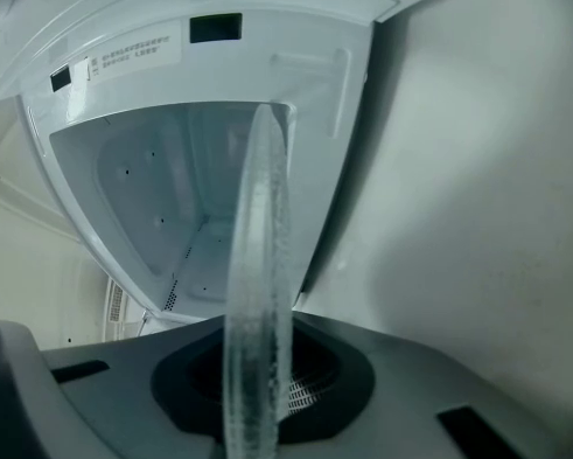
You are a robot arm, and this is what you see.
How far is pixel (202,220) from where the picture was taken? Approximately 0.394 metres
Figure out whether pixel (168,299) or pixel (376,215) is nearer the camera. Pixel (376,215)
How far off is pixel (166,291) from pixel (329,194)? Approximately 0.292 metres
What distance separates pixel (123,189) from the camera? Approximately 0.155 metres
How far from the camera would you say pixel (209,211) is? Approximately 0.406 metres
